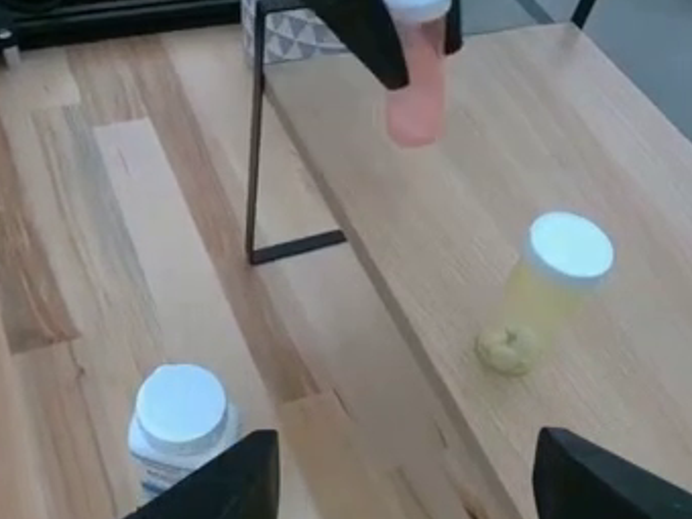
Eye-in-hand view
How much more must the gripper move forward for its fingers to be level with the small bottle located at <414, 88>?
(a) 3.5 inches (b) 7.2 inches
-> b
